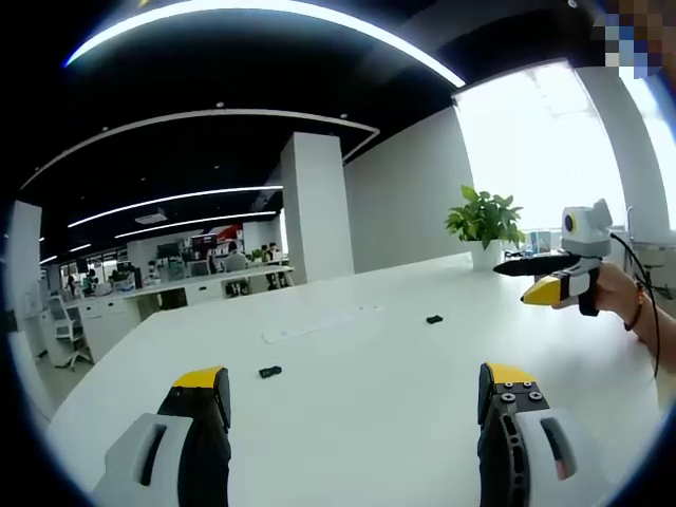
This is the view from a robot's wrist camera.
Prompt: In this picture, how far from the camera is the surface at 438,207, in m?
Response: Approx. 2.50 meters

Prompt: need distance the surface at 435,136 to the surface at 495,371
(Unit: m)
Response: Approx. 2.96 meters

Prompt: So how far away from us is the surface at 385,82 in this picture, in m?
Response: Approx. 1.94 meters

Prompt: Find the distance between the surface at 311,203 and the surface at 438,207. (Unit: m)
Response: Approx. 1.64 meters

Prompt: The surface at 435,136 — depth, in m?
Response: Approx. 2.31 meters

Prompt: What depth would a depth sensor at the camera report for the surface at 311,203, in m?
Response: Approx. 2.86 meters

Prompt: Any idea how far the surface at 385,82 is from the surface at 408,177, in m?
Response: Approx. 1.34 meters

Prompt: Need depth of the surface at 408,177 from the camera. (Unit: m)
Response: Approx. 2.82 meters

